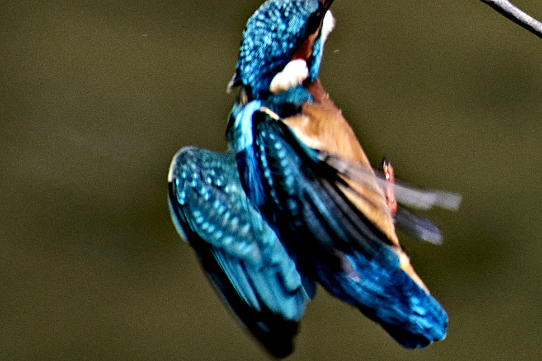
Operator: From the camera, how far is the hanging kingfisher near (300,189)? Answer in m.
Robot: Depth: 0.41 m.
